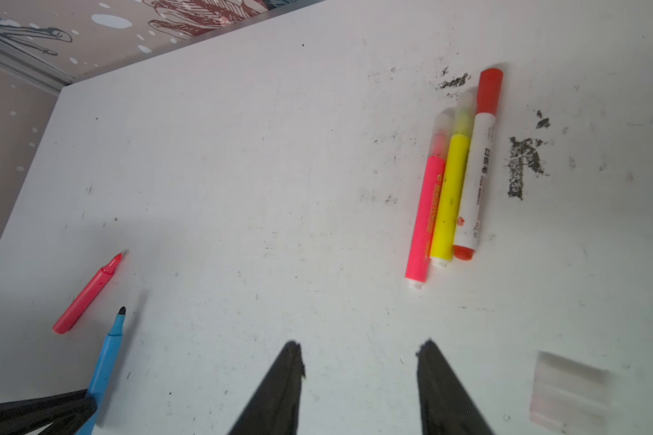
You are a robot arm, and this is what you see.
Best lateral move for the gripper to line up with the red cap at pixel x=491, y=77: right.
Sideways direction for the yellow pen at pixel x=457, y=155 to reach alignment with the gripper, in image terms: left.
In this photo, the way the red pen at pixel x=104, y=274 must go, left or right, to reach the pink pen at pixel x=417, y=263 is right.
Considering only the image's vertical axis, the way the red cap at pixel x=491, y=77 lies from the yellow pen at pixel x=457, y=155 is up.
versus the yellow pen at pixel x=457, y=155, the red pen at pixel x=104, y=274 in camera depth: farther
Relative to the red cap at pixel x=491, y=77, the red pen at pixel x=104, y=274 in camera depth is farther.
